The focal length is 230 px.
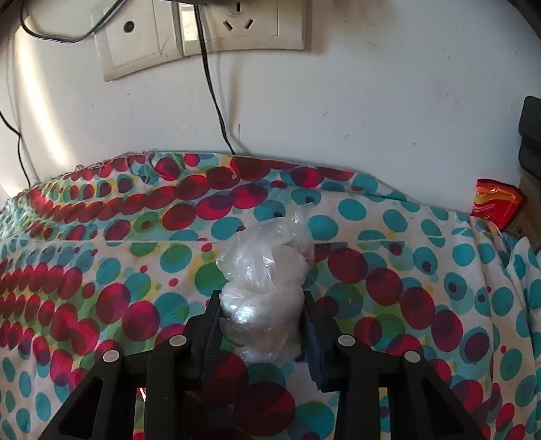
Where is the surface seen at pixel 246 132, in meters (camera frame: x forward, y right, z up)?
(0.177, -0.019, 0.072)

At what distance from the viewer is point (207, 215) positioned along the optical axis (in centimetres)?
17.7

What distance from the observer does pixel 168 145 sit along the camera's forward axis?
0.193m

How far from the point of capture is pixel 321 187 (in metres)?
0.194

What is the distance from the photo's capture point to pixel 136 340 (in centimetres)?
10.6

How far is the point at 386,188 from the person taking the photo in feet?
0.619

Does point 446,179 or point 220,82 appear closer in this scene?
point 220,82

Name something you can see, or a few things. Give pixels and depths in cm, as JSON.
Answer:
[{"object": "dotted cloth", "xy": [410, 247], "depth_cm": 15.2}]

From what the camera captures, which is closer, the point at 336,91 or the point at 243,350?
the point at 243,350

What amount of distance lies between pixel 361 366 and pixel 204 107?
7.56 inches

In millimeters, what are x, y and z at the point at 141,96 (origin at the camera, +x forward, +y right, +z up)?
(156, -111, 111)

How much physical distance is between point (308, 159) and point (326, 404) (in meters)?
0.176

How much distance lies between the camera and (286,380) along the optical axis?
9.5cm

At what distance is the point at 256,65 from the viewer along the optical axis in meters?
0.136

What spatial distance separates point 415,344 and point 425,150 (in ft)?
0.495

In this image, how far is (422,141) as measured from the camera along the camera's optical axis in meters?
0.152

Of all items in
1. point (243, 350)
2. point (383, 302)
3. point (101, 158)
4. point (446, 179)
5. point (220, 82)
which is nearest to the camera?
point (243, 350)

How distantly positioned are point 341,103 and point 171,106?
136 mm
